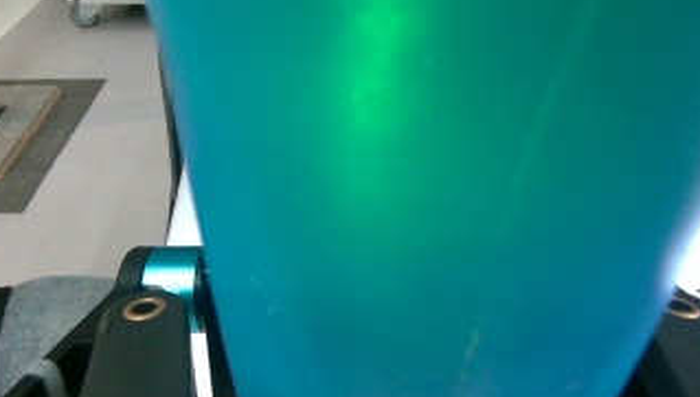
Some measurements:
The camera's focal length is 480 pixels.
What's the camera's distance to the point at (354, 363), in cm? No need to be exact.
6 cm
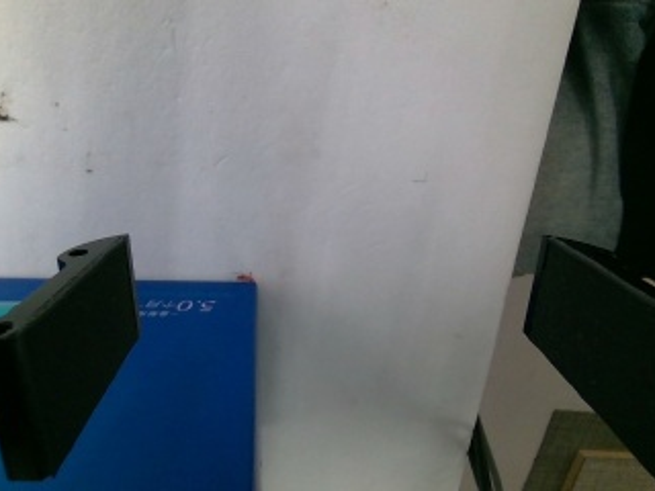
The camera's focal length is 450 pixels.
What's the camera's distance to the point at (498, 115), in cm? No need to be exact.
22 cm
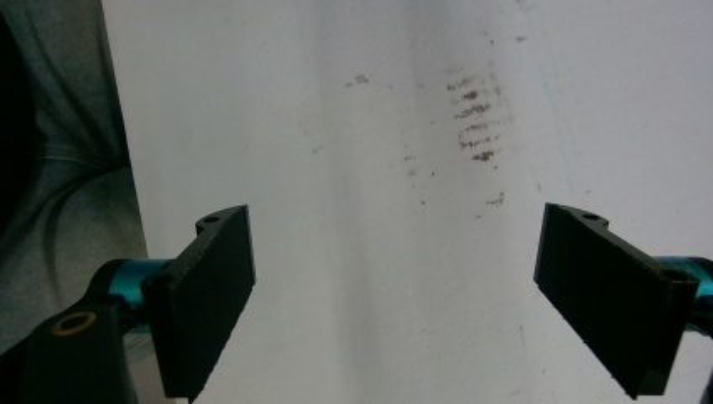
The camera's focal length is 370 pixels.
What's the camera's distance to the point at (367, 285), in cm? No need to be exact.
25 cm
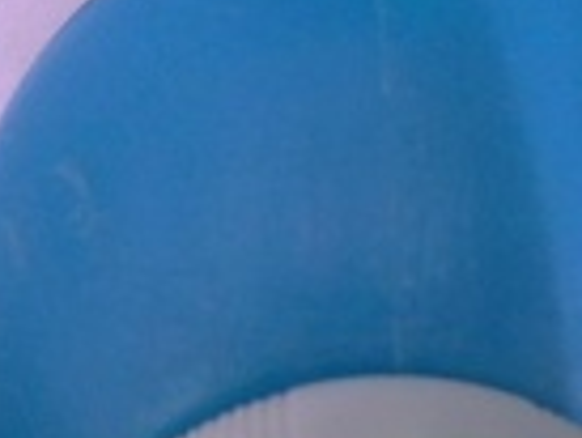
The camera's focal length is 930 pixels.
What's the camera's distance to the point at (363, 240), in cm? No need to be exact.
8 cm
